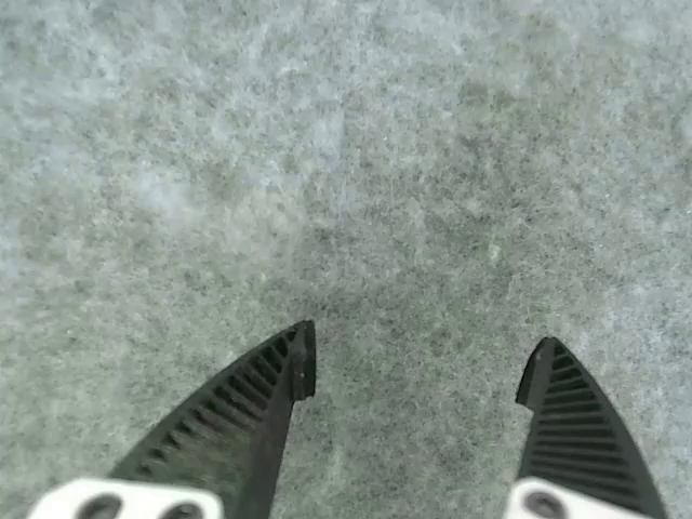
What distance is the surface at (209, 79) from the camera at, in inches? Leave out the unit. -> 6.2
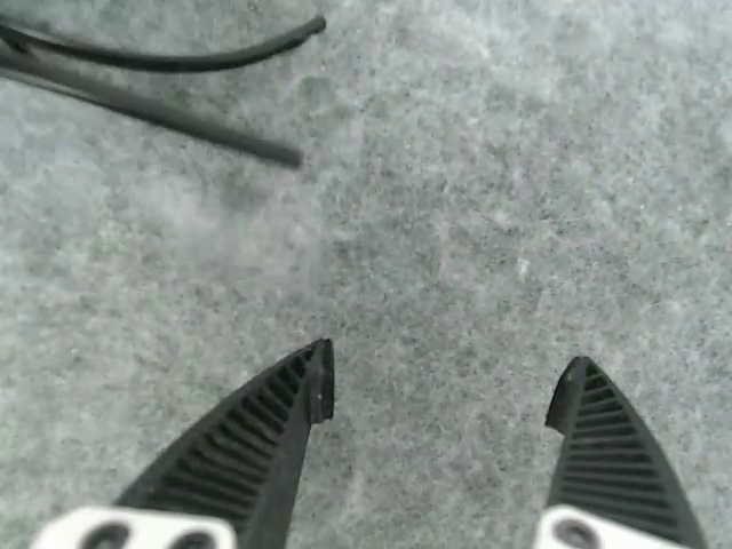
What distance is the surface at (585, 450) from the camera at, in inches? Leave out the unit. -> 3.7
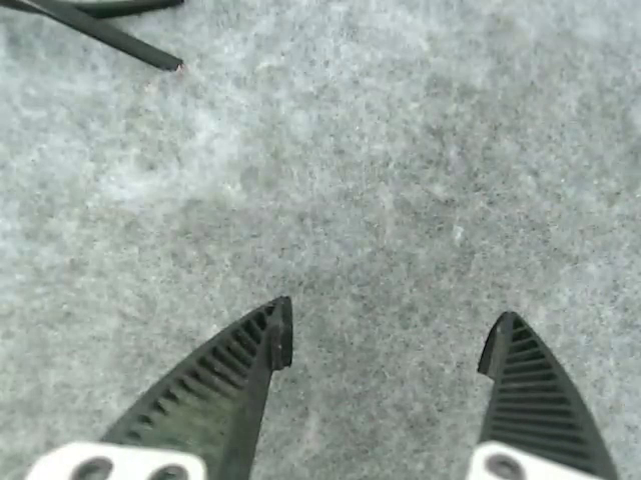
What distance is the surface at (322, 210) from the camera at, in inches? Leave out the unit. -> 5.6
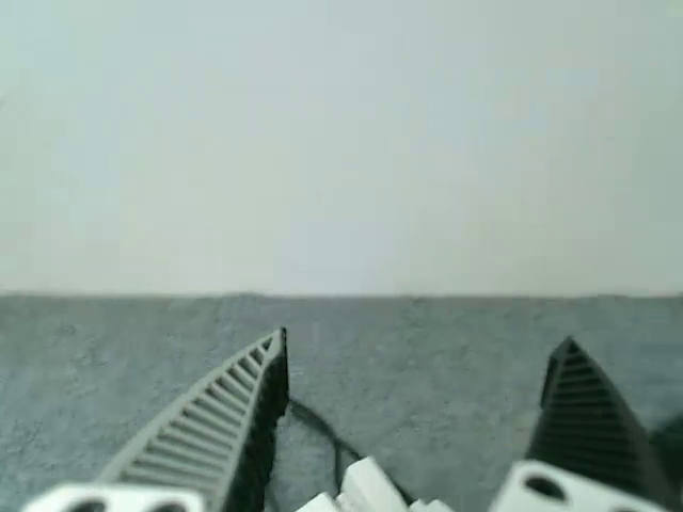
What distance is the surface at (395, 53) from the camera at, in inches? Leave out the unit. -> 15.7
